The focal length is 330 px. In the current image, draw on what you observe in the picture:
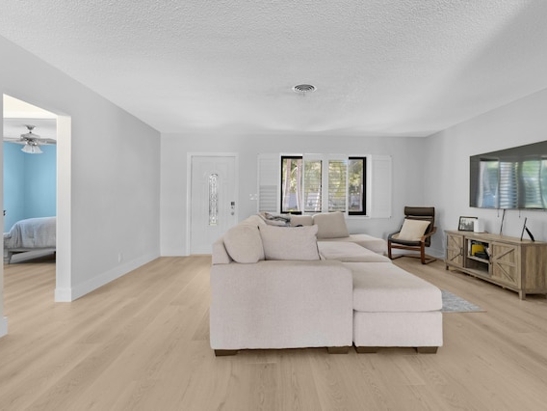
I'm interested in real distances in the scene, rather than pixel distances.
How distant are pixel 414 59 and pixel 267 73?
1.40 metres

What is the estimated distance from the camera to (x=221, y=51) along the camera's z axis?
2.86m

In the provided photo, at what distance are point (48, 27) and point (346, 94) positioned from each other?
290cm

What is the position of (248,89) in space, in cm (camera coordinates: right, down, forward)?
(-28, -133, 382)

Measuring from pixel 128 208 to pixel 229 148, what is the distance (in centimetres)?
224

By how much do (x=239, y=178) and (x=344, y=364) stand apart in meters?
4.66

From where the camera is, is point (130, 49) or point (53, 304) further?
point (53, 304)

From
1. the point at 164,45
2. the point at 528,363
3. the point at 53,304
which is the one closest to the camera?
the point at 528,363

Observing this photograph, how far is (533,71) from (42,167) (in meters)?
9.29

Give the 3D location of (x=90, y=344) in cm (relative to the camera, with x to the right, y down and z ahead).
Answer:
(-136, 103, 251)

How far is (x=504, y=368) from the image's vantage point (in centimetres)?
206

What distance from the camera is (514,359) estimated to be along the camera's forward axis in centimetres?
217

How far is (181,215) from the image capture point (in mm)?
6430

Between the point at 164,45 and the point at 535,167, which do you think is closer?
the point at 164,45

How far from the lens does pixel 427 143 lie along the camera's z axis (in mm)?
6407

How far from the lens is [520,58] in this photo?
2874mm

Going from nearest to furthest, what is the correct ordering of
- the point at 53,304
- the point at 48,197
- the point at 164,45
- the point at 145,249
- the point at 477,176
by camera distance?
the point at 164,45 < the point at 53,304 < the point at 477,176 < the point at 145,249 < the point at 48,197

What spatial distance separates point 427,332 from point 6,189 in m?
8.68

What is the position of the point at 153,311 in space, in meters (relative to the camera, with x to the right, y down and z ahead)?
(-1.16, 1.02, 3.26)

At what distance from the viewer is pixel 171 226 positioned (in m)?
6.43

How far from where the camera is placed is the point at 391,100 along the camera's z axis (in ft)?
13.6

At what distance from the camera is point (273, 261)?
93.2 inches

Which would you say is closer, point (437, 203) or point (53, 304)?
point (53, 304)
